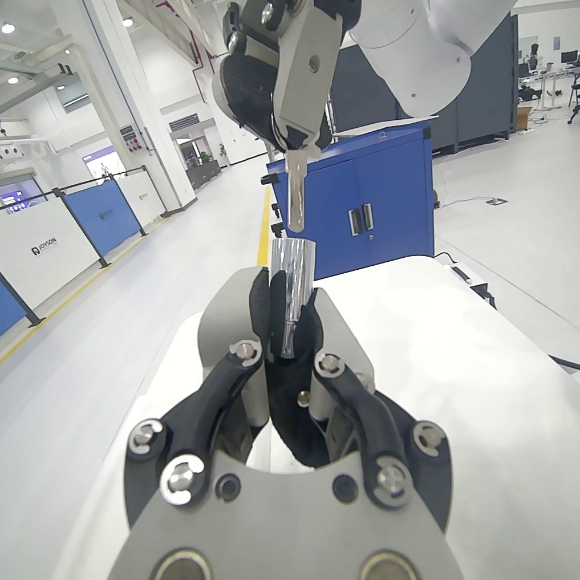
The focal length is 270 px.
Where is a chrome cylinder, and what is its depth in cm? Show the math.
Position in the image: (292, 256)
Endpoints: (288, 358), (294, 238)
Apparent span = sqrt((294 - 288)^2 + (358 - 238)^2) = 120 px
Physical span: about 5.0 cm
Depth = focal length * physical span / apparent span = 270 * 5.0 / 120 = 11.2 cm
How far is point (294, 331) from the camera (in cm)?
10.8
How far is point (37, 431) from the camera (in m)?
1.373
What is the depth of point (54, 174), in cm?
506.8
